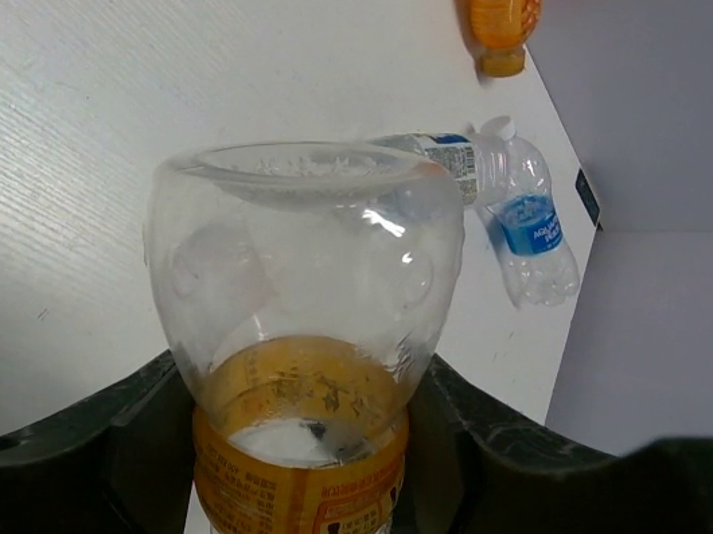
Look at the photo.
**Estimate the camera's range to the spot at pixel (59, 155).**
26 cm.

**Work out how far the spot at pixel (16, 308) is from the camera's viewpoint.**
25 cm.

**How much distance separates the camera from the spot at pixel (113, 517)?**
8 cm.

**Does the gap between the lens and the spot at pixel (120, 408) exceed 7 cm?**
Yes.

